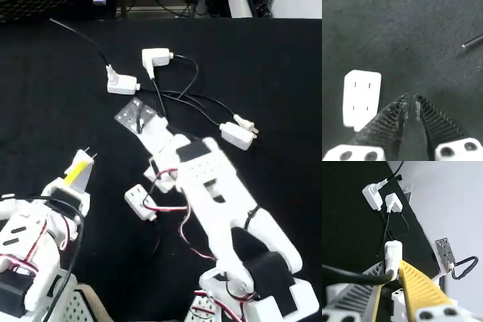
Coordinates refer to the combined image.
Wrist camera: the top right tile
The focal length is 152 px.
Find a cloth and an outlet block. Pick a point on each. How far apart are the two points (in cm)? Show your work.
Cloth: pixel (436, 50), depth ≈ 15.9 cm
Outlet block: pixel (361, 97), depth ≈ 15.6 cm
Gap across the image ≈ 9.1 cm
Depth gap = 15.9 - 15.6 = 0.3 cm
Total distance = √(gap across the image² + depth gap²) = √(9.1² + 0.3²) = 9.1 cm
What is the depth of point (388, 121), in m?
0.098
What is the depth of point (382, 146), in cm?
7.7
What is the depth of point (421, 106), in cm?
11.7
